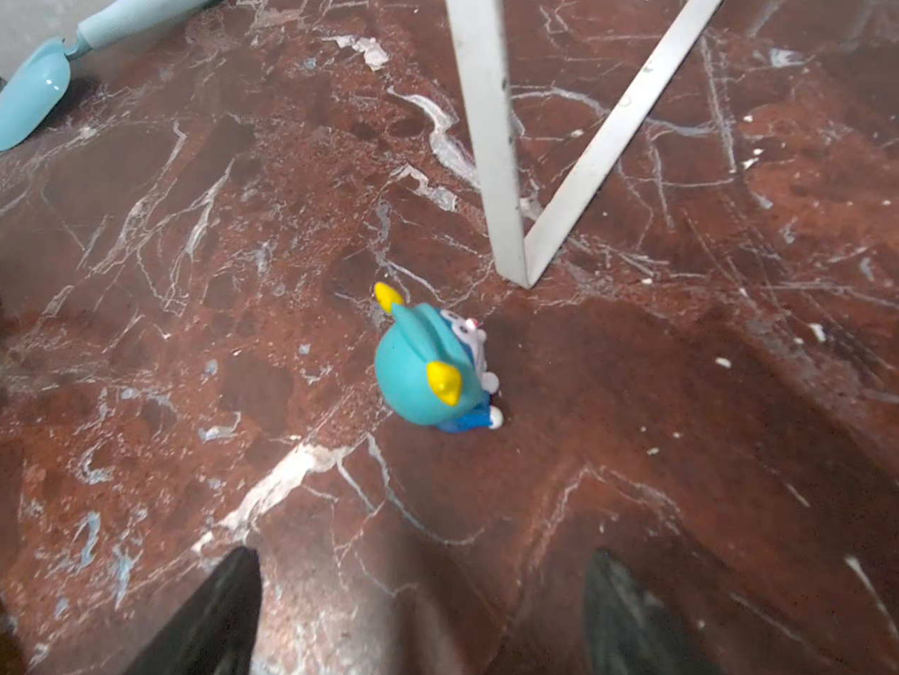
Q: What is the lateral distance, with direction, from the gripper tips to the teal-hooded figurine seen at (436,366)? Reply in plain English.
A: I'd say 0.2 inches right.
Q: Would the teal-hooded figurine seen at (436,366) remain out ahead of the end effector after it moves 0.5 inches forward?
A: yep
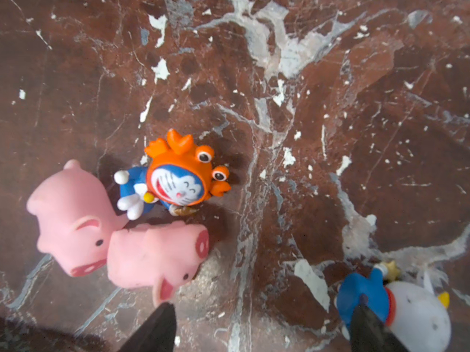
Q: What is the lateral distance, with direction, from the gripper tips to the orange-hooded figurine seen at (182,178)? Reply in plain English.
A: I'd say 1.2 inches left.
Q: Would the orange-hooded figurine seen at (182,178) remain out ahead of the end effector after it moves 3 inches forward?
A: nope
